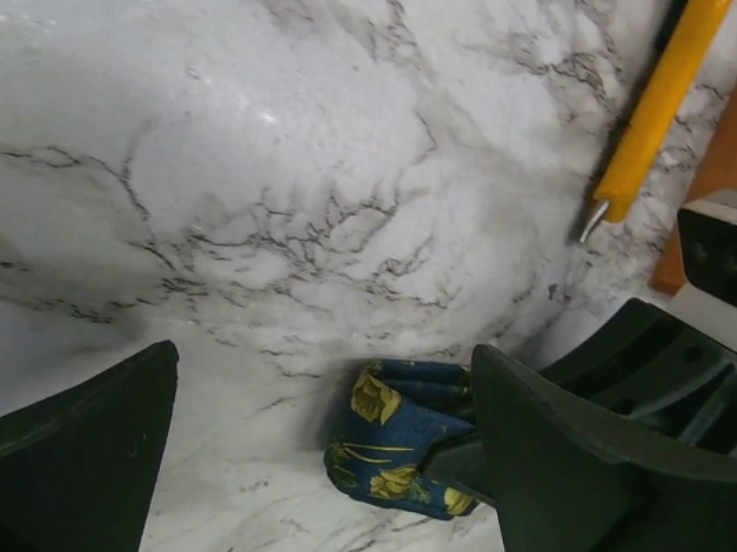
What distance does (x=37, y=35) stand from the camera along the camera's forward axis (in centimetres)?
12.0

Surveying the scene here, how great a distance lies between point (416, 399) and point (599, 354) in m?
0.085

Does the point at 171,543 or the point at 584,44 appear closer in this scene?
the point at 171,543

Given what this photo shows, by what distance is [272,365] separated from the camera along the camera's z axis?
18.7 cm

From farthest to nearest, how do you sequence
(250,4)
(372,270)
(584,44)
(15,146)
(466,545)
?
(466,545) > (584,44) > (372,270) > (250,4) > (15,146)

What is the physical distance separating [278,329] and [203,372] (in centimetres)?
2.9

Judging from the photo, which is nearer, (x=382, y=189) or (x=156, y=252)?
(x=156, y=252)

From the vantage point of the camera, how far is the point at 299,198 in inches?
6.85

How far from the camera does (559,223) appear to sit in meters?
0.265

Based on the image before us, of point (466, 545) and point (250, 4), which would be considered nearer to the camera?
point (250, 4)

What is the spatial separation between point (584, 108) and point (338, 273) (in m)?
0.144

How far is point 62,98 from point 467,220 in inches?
5.98

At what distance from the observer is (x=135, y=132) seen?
5.44 inches

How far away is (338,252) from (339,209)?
15 millimetres

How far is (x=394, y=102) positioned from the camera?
7.28 inches

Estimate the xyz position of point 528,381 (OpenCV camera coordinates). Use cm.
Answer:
(3.3, 2.2, 11.3)

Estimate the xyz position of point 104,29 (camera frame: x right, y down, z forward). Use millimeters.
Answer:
(-63, -59, 127)

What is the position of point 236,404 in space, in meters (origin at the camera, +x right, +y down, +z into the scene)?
(-0.045, 0.044, 0.183)

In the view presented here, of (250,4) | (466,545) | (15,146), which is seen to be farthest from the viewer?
(466,545)

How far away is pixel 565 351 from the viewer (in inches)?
12.07

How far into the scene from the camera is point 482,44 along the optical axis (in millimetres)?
201

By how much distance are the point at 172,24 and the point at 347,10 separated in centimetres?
5.4

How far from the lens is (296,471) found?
210 millimetres
